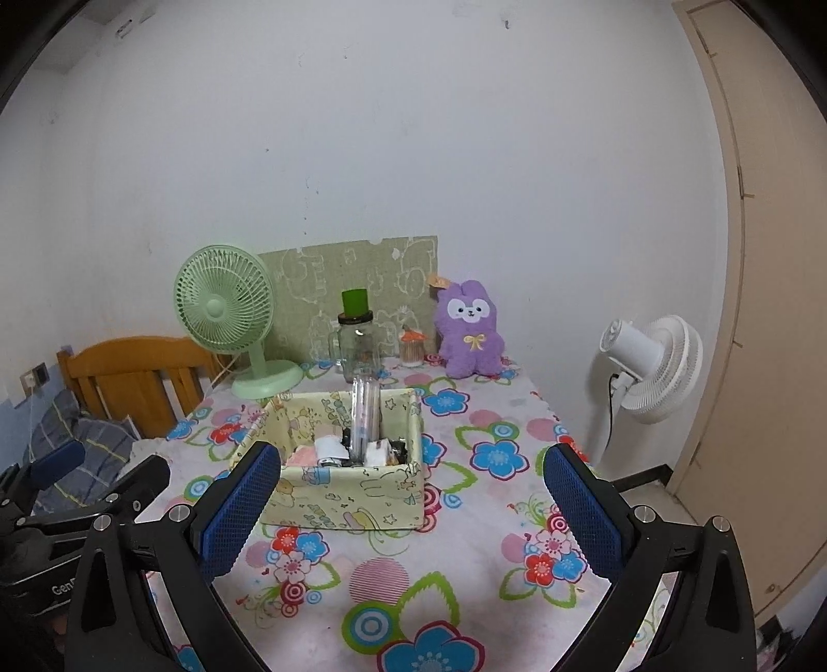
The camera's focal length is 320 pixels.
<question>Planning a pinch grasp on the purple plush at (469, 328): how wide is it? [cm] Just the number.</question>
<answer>13.2</answer>
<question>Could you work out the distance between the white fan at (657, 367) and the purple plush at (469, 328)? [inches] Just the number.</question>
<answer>19.0</answer>
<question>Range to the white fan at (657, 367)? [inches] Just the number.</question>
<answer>23.6</answer>
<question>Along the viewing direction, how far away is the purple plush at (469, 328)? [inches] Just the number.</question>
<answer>25.3</answer>
